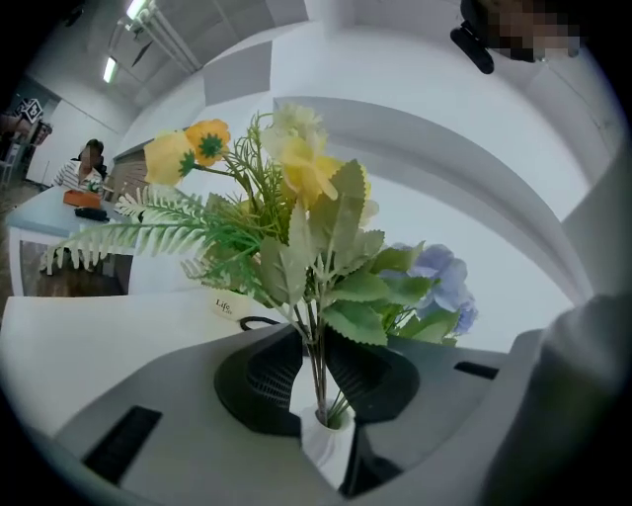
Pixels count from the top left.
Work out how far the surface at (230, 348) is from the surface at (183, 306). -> 38.2 centimeters
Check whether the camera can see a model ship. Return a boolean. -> false
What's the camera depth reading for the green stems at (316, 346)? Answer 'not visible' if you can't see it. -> 9.4 centimeters
